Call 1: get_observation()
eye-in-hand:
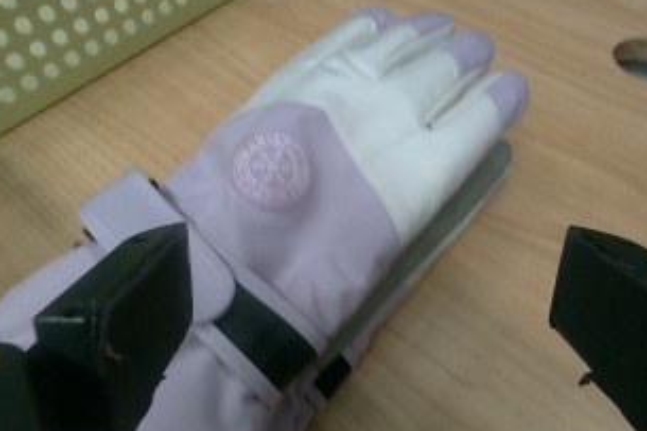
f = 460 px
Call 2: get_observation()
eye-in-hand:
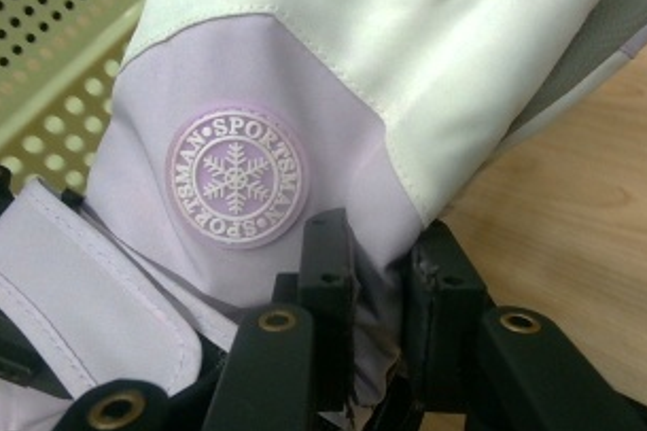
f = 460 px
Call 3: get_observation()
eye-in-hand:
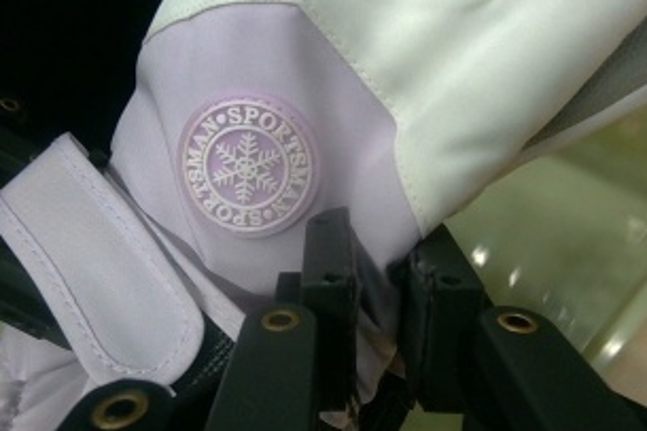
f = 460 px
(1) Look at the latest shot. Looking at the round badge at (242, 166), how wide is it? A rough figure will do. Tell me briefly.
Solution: About 1 in, judging by the image.
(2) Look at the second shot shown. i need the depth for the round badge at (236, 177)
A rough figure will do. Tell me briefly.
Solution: Depth: 4 in.
